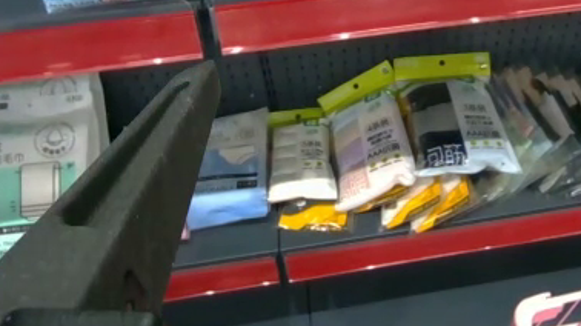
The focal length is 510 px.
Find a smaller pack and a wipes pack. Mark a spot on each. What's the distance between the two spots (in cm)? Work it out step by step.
Smaller pack: at (461, 145), depth ≈ 67.5 cm
Wipes pack: at (36, 129), depth ≈ 70.4 cm
Offset in the image plane ≈ 58.2 cm
Depth offset = 70.4 − 67.5 = 2.9 cm
Distance = √(offset in the image plane² + depth offset²) = √(58.2² + 2.9²) = 58.3 cm
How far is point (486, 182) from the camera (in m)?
0.69
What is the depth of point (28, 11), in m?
0.40
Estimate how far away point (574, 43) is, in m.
0.87
